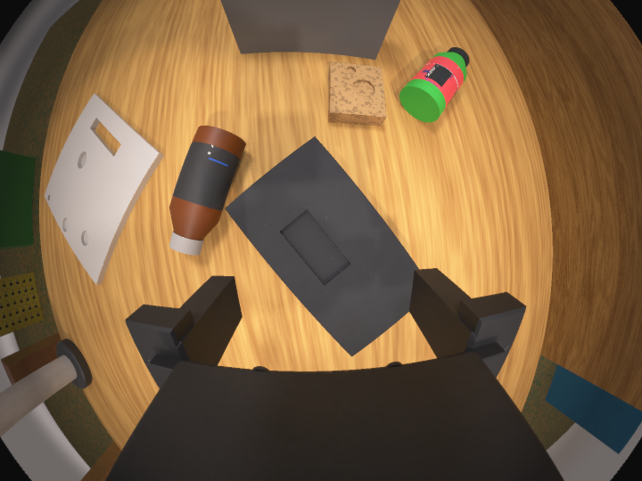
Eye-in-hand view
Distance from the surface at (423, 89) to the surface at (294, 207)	16 centimetres
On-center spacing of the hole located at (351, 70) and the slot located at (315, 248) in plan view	17 centimetres
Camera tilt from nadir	4°
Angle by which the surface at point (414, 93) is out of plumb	0°
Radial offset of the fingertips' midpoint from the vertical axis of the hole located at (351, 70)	19 centimetres
